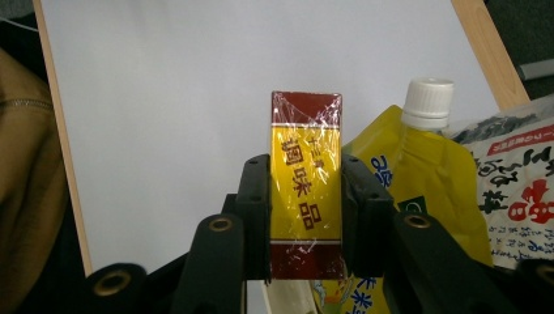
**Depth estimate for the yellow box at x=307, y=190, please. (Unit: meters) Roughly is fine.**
0.09m.

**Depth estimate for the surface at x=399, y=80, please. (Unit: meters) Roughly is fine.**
0.36m.

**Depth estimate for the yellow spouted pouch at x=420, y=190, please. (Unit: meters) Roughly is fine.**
0.14m.

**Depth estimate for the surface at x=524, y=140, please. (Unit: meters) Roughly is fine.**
0.19m.

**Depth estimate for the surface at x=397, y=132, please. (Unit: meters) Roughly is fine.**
0.16m.

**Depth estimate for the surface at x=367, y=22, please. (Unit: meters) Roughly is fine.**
0.37m.

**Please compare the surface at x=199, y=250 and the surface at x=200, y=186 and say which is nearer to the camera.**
The surface at x=199, y=250.

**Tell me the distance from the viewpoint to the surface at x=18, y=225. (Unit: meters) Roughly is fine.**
0.30m.

